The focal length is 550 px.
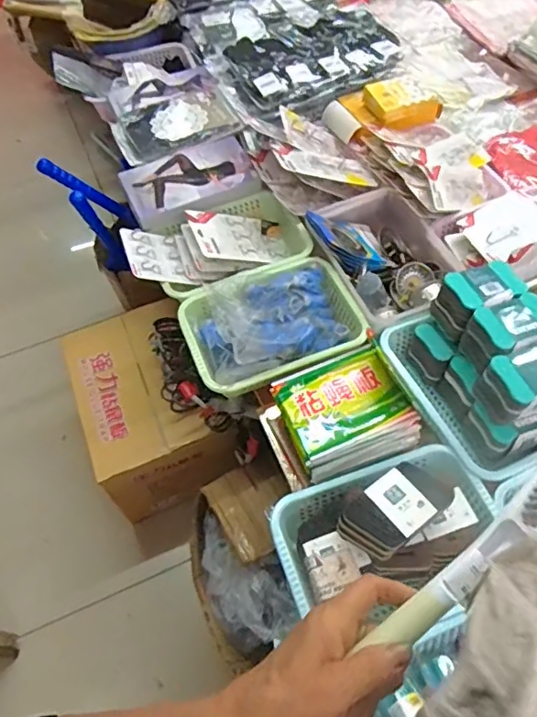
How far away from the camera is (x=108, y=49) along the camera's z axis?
5.522ft

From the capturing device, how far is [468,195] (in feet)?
3.853

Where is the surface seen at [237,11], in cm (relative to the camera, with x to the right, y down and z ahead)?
(-9.0, -101.7, 161.7)

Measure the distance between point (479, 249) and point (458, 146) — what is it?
0.300 meters

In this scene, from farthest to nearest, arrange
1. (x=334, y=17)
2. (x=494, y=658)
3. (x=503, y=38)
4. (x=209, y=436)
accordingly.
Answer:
(x=503, y=38) > (x=334, y=17) > (x=209, y=436) > (x=494, y=658)

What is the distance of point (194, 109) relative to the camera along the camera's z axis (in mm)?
1318

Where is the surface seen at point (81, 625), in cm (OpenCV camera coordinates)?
(-43.2, 61.6, 127.2)

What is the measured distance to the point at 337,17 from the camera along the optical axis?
1480mm

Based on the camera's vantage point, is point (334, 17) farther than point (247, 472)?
Yes

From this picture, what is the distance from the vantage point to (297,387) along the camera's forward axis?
0.886 meters

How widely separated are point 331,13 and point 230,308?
1.016 meters

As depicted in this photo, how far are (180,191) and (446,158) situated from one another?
0.571m

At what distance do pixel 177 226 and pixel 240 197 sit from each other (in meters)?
0.151

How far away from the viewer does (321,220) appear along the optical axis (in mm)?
1120

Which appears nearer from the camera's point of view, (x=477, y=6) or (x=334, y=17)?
(x=334, y=17)

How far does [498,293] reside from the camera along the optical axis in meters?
0.889

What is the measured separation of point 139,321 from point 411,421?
814 millimetres

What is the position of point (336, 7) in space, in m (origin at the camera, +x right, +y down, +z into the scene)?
(0.189, -0.971, 1.529)

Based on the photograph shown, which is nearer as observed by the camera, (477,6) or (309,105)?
(309,105)

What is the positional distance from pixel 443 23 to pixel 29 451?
1.795 meters

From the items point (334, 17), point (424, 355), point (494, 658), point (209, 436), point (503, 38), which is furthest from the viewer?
point (503, 38)

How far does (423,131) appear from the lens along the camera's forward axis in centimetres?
130.6

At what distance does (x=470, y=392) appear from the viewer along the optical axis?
90.1 centimetres
